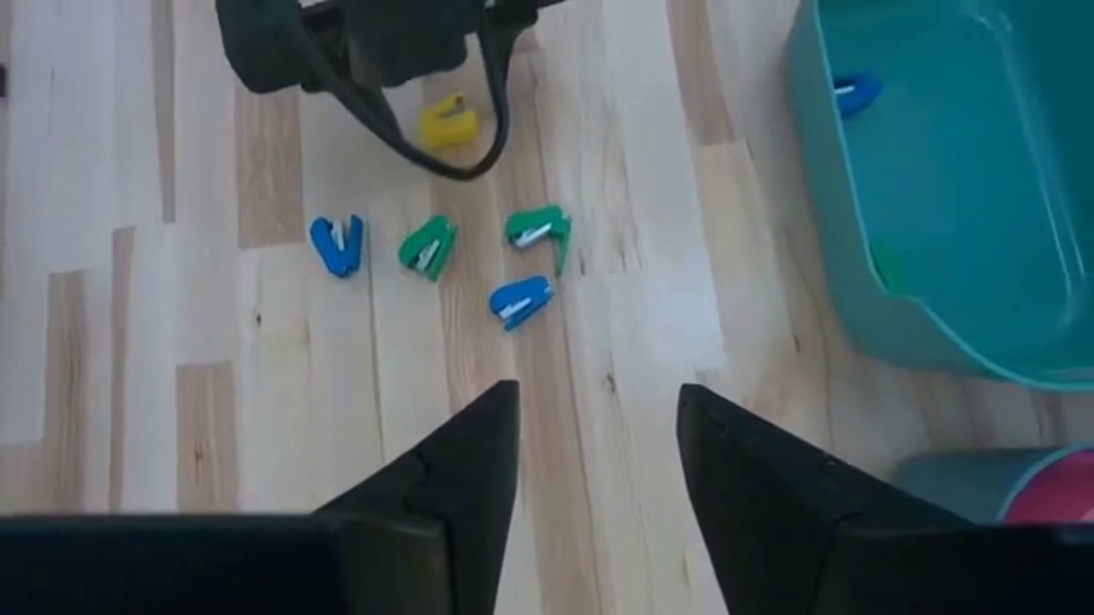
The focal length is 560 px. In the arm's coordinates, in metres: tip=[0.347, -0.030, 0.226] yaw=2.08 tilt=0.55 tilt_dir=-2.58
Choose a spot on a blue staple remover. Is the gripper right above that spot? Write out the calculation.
Blue staple remover: pixel (518, 299)
Spot straight below the gripper: (579, 414)
Gap right in the picture ≈ -0.037 m
Gap up in the picture ≈ 0.069 m
Picture right, in the arm's axes = (cos(yaw), sin(yaw)) = (cos(2.08), sin(2.08)) = (-0.487, 0.873)
Picture up, in the arm's axes = (-sin(yaw), cos(yaw)) = (-0.873, -0.487)
Move = gap right × picture right + gap up × picture up = -0.037 × (-0.487, 0.873) + 0.069 × (-0.873, -0.487) = (-0.042, -0.066) m
Target = tip + move = (0.347, -0.030) + (-0.042, -0.066) = (0.305, -0.096) m
Length of the move = √((-0.042)² + (-0.066)²) = 0.078 m
Lined up (within 0.02 m)? 0.078 ≥ 0.02, so no
